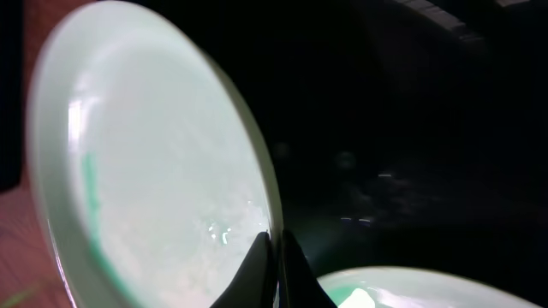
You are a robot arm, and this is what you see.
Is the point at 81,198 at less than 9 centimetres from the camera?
no
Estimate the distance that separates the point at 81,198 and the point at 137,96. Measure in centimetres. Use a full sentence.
Measured point to point, the point at 81,198 and the point at 137,96 are 9.8 centimetres apart.
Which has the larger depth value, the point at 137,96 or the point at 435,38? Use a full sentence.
Comparing the point at 435,38 and the point at 137,96, the more distant object is the point at 137,96.
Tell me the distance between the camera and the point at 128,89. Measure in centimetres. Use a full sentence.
The range from the camera to the point at 128,89 is 16.3 centimetres.
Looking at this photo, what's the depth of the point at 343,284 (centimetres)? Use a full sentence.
The point at 343,284 appears at a camera distance of 13.6 centimetres.
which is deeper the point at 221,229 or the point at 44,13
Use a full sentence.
Measured from the camera, the farther of the point at 221,229 and the point at 44,13 is the point at 44,13.
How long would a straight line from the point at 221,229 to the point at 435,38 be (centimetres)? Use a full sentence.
The point at 435,38 lies at a distance from the point at 221,229 of about 13.2 centimetres.
